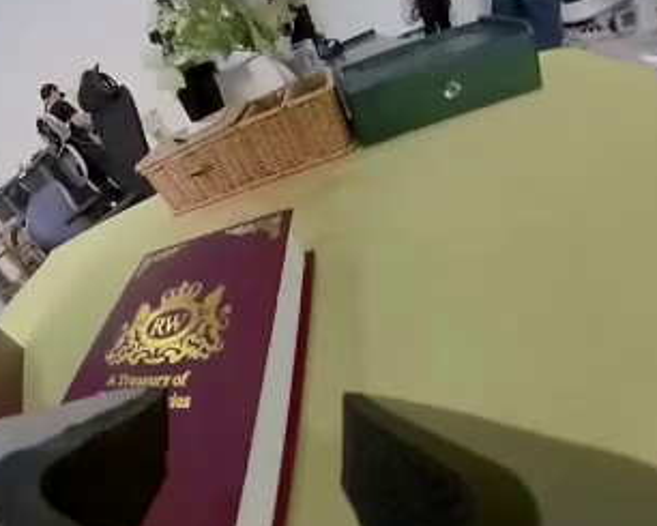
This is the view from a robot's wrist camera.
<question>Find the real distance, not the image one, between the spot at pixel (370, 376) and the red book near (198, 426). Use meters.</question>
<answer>0.102</answer>
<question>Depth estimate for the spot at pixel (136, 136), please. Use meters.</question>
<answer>1.113</answer>
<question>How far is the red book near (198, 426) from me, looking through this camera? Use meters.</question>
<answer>0.152</answer>
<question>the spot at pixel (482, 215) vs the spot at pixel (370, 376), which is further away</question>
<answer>spot at pixel (482, 215)</answer>
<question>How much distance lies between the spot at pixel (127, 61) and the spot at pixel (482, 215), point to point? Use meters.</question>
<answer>3.648</answer>
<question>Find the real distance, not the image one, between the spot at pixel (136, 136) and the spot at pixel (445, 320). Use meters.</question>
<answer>1.362</answer>
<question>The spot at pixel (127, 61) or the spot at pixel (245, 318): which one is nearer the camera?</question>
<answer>spot at pixel (245, 318)</answer>
